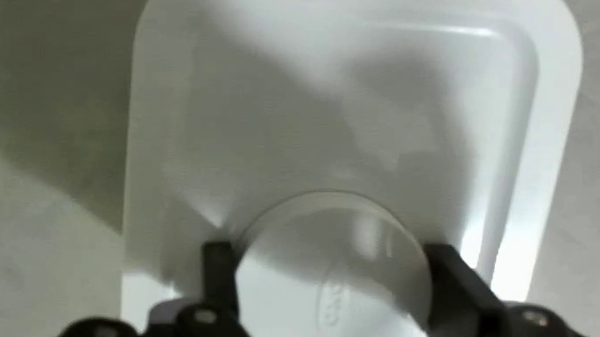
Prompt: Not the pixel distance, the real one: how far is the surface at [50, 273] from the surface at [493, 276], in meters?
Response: Approx. 0.239 m

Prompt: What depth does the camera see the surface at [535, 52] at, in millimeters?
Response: Approx. 180 mm

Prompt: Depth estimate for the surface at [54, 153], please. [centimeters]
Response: Approx. 32.2 cm

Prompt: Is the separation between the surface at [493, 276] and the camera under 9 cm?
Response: No

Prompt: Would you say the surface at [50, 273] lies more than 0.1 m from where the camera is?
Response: Yes

